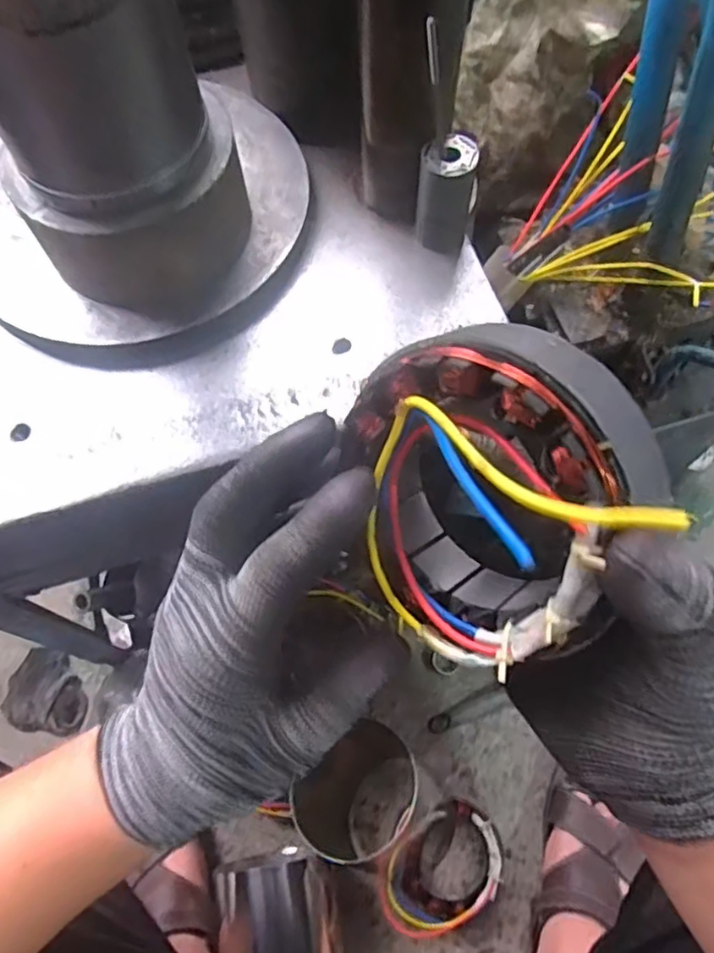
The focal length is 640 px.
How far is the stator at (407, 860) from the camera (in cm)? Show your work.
Endpoints: (388, 921), (495, 827)
Actual span ≈ 15.2 cm
Span in pixels = √((495 − 388)² + (921 − 827)²) = 142 px
Depth = focal length × actual span ÷ span in pixels = 640 × 15.2 ÷ 142 = 68.5 cm
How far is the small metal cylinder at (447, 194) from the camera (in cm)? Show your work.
Endpoints: (453, 132), (439, 254)
Actual span ≈ 8.8 cm
Span in pixels = √((453 − 439)² + (254 − 132)²) = 123 px
Depth = focal length × actual span ÷ span in pixels = 640 × 8.8 ÷ 123 = 45.8 cm
